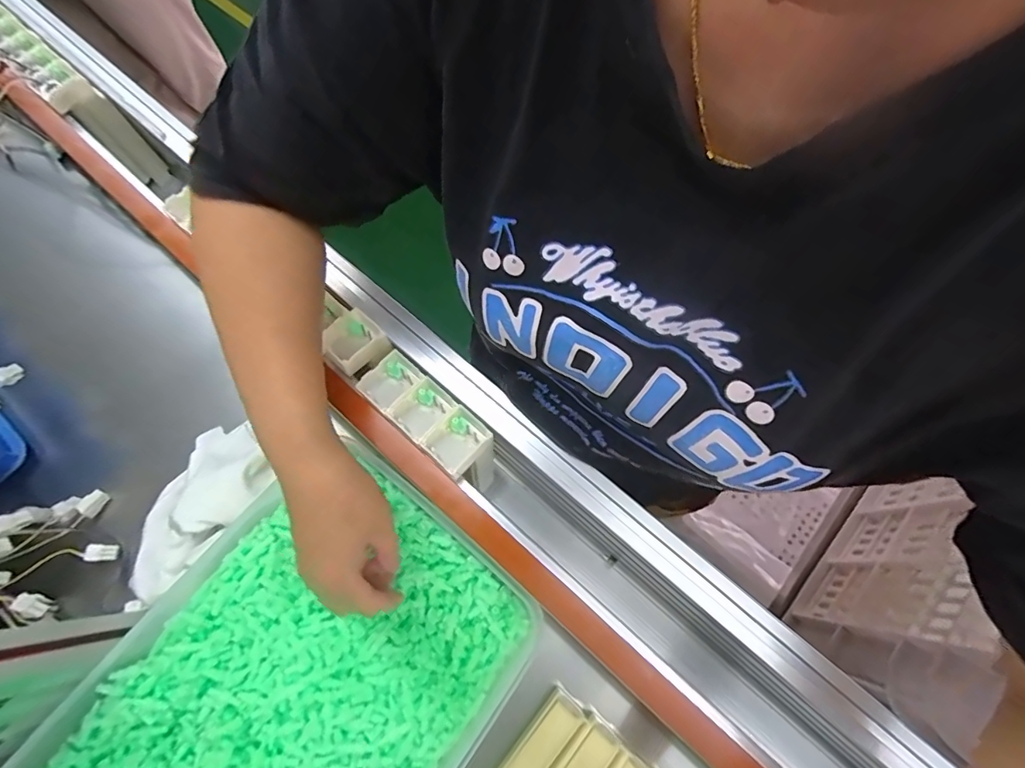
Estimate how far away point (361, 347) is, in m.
0.377
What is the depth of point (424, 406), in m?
0.354
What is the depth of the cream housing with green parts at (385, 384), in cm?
37.4
